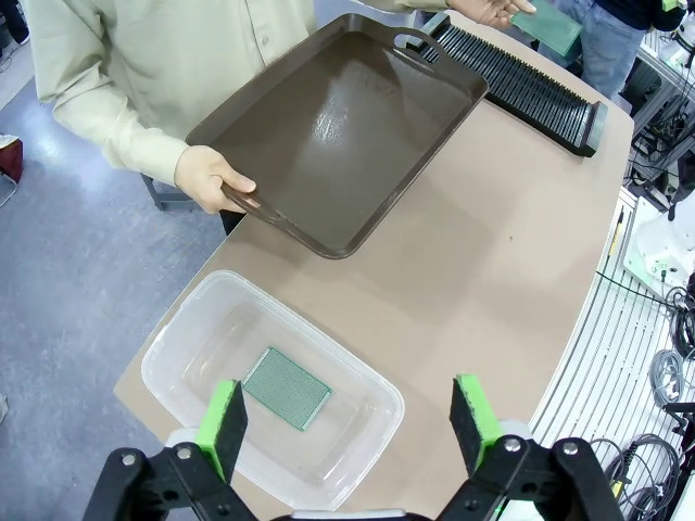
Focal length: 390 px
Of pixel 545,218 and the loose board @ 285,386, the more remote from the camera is pixel 545,218.
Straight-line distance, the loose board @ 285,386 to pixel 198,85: 18.8 inches.
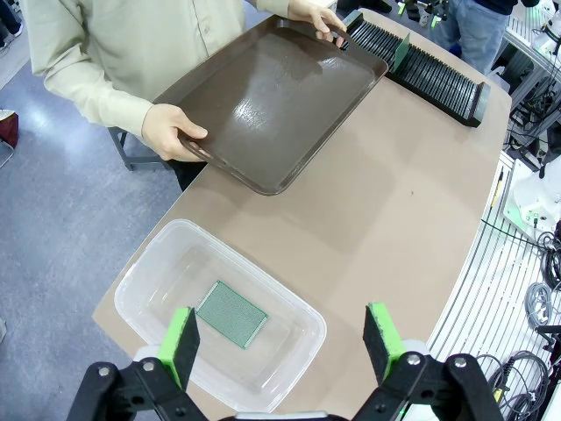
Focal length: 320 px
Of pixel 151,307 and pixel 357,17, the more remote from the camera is pixel 357,17.
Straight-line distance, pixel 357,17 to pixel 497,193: 27.1 inches.
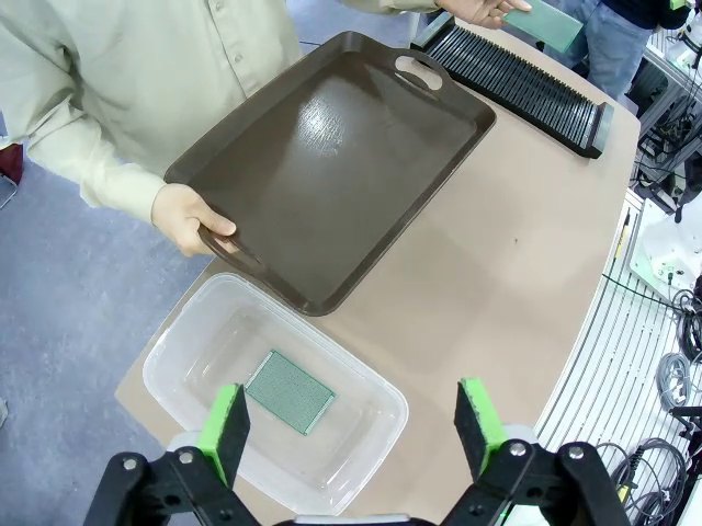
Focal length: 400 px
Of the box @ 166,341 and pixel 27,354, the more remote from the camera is pixel 27,354.
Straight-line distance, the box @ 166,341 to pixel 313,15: 89.7 inches.
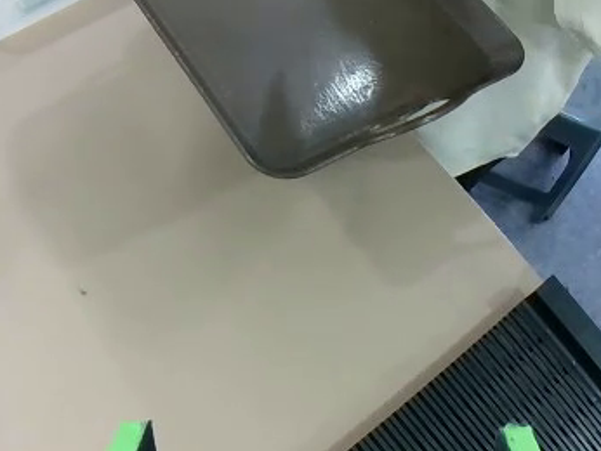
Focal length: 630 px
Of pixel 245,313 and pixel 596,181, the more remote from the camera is pixel 596,181.
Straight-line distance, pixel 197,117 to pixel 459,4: 12.5 inches.
